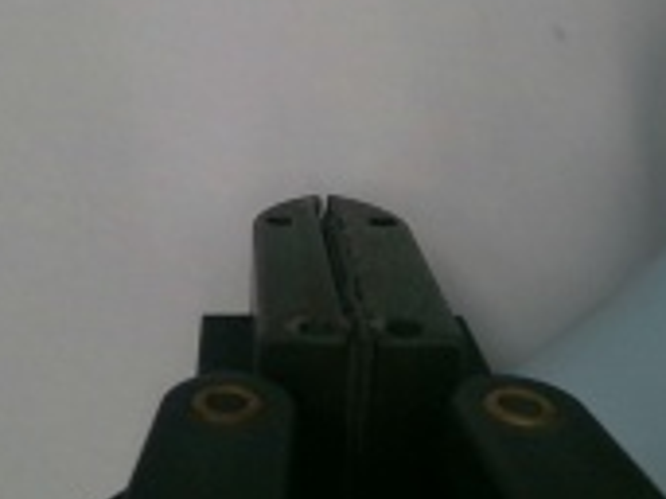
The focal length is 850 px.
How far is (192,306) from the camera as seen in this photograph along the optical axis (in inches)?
4.48

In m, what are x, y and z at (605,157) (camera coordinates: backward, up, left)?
(-0.117, 0.012, -0.036)

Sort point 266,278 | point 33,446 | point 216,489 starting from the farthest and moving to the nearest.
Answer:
point 33,446
point 266,278
point 216,489

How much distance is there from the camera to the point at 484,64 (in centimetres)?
11.8

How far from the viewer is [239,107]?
0.384ft

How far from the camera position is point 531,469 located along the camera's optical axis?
0.065 meters

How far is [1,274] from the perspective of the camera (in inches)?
4.48

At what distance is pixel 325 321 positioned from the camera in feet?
0.248

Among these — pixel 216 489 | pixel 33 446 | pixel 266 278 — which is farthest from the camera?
pixel 33 446

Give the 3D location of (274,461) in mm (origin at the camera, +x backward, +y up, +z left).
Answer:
(-63, -16, 4)

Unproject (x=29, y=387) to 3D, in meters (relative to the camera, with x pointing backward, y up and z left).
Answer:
(-0.112, -0.019, 0.041)

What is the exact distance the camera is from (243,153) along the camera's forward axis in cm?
11.6

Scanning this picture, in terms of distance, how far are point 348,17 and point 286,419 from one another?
69mm

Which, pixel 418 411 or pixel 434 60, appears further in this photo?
pixel 434 60

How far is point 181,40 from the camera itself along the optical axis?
0.118 metres

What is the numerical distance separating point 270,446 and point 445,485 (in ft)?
0.057

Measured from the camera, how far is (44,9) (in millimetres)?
118

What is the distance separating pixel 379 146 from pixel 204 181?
0.080 ft

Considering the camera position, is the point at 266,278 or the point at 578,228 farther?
the point at 578,228

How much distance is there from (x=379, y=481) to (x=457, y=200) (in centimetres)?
4.9

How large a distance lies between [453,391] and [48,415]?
62 mm

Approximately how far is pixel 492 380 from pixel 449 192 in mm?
45

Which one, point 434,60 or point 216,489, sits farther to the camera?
point 434,60
